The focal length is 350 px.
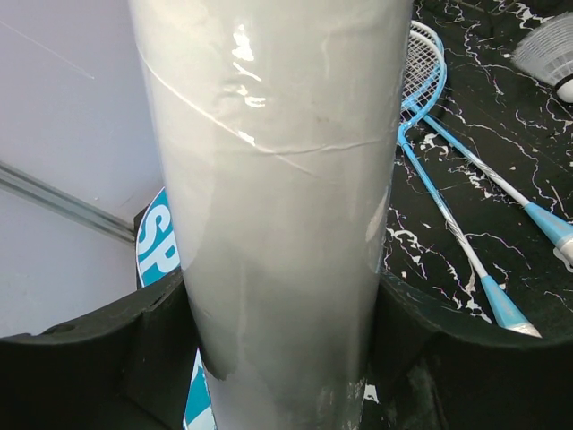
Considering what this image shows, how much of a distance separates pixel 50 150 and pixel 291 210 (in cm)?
67.6

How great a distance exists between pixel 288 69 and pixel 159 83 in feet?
0.09

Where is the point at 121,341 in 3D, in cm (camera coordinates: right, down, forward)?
(-3.5, 2.6, 7.3)

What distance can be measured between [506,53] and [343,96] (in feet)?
1.55

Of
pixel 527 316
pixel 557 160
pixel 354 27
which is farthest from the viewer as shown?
pixel 557 160

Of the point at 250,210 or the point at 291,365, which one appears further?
the point at 291,365

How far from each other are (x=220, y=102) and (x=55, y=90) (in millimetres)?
612

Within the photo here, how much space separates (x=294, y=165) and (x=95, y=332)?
51 millimetres

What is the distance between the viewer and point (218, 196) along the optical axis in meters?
0.08

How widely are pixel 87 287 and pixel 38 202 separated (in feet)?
0.59

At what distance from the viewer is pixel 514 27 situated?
43.1 centimetres

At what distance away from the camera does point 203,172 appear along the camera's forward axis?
0.07 meters

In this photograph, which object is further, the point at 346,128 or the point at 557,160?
the point at 557,160

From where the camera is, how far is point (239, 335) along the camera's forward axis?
0.10m

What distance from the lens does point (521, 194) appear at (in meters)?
0.33

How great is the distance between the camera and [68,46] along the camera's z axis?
1.651ft

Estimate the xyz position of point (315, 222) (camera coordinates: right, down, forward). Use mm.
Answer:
(6, 1, 77)

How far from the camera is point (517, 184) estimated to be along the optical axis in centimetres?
34.6

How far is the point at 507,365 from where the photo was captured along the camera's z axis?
0.05 meters

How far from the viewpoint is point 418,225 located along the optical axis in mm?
386

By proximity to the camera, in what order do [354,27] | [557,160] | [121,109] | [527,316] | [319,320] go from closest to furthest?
[354,27], [319,320], [527,316], [557,160], [121,109]

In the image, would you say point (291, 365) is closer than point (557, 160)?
Yes

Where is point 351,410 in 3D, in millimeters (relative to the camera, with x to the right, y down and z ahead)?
(22, 68, 122)
